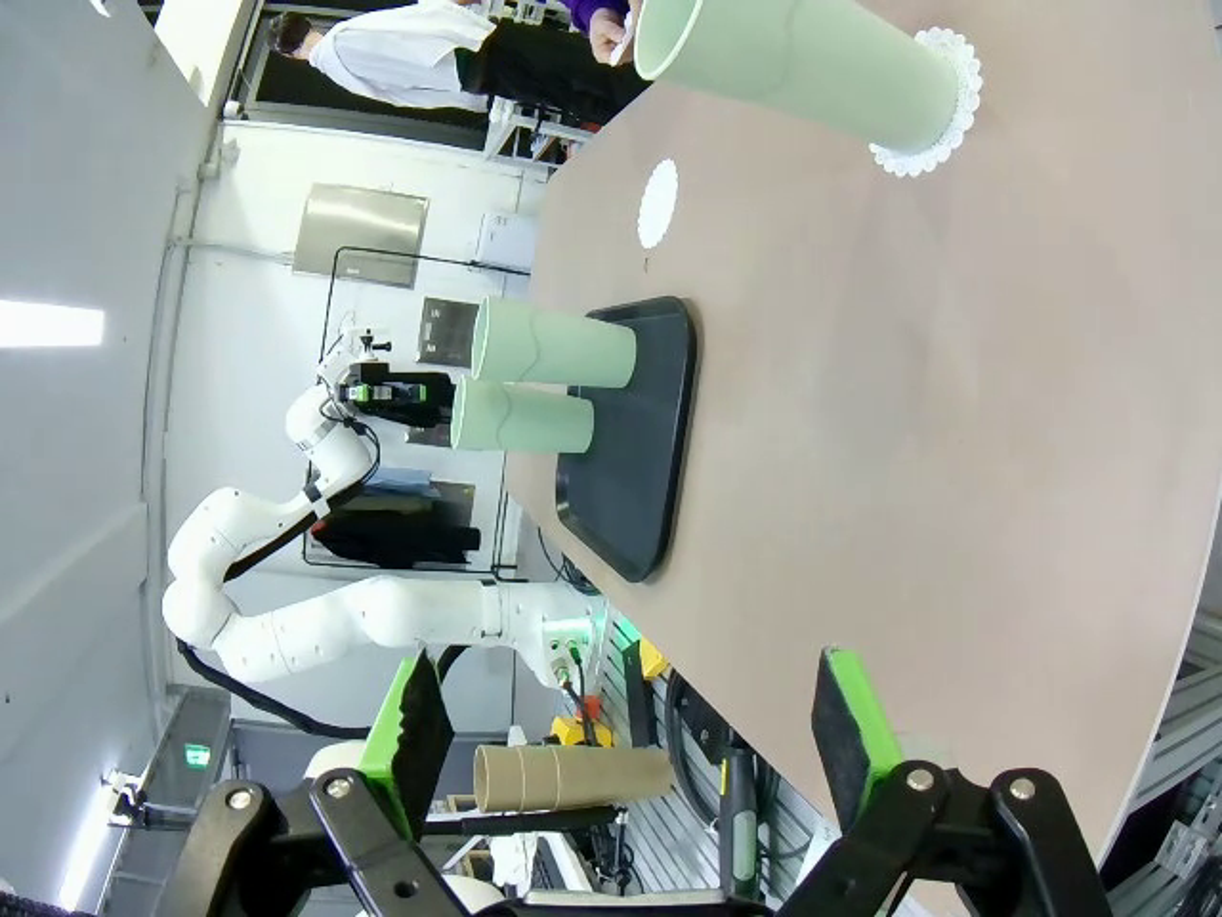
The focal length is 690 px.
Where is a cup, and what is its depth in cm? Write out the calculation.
Position in the image: (506, 419)
Endpoints: (453, 413), (592, 418)
Apparent span = √((592 - 453)² + (418 - 413)²) = 139 px
Real span ≈ 16.4 cm
Distance = focal length · real span / apparent span = 690 · 16.4 / 139 = 81.4 cm
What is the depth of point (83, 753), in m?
2.781
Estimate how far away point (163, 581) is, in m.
3.966
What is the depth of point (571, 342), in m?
0.673
